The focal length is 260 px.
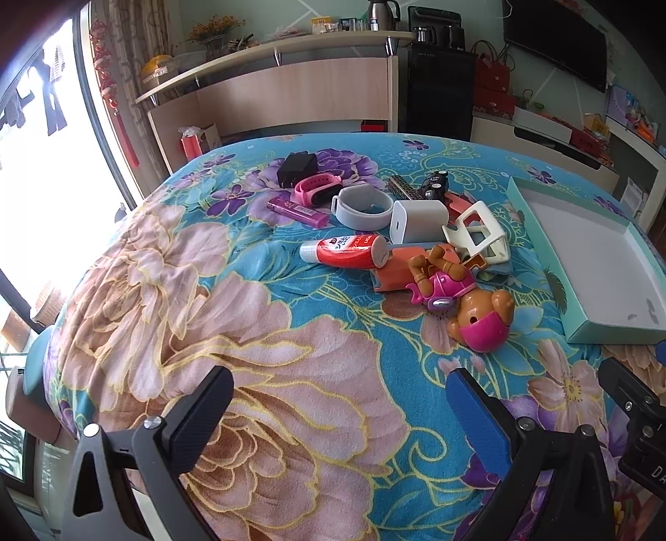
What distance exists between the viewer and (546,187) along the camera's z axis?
0.24 metres

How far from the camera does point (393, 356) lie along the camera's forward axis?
156mm

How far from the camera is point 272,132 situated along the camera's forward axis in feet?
4.87

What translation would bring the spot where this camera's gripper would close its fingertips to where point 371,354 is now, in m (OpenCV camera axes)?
(0.022, 0.004, 0.027)

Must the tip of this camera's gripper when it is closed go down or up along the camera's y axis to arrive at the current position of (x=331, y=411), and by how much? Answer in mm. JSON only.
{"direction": "down", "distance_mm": 34}

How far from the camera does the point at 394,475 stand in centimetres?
11.1

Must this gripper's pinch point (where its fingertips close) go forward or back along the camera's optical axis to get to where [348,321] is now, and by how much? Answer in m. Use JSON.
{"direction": "forward", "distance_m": 0.042}

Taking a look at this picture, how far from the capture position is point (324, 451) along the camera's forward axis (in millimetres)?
123

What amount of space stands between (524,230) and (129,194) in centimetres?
178.5

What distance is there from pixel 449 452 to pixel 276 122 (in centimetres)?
170.3

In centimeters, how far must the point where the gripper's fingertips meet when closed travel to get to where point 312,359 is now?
3.2

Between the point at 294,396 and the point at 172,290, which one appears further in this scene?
the point at 172,290

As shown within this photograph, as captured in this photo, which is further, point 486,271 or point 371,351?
point 486,271

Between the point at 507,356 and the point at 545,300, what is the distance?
78mm

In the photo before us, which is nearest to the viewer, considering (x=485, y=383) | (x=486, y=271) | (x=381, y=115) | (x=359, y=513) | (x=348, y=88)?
(x=359, y=513)

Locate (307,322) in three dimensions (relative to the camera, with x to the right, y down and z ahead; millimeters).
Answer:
(-21, 20, 175)

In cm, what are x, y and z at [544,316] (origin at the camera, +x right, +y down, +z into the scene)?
(17.0, 1.9, 15.9)

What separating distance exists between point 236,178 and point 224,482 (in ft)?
1.23

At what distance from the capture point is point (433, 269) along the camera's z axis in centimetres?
15.9

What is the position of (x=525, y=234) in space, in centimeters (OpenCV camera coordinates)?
(21.0, -6.6, 22.6)

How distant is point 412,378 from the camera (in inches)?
5.73

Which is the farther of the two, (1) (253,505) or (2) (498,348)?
(2) (498,348)

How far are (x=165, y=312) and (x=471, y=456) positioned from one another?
0.26 meters

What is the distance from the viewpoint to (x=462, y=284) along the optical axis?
0.15 metres

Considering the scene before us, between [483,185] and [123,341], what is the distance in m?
0.47

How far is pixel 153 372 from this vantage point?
0.16 m

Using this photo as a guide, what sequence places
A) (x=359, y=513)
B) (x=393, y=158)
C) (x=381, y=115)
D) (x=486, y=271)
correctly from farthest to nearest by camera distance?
(x=381, y=115) > (x=393, y=158) > (x=486, y=271) > (x=359, y=513)
